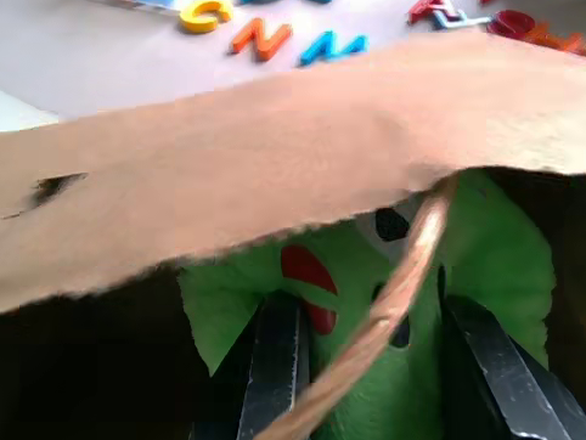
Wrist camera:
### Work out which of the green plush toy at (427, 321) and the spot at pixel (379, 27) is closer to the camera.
green plush toy at (427, 321)

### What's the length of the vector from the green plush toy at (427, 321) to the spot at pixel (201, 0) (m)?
0.41

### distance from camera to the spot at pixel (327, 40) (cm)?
37

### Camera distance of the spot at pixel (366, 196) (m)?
0.07

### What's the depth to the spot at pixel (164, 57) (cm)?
37

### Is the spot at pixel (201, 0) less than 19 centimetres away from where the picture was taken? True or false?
false

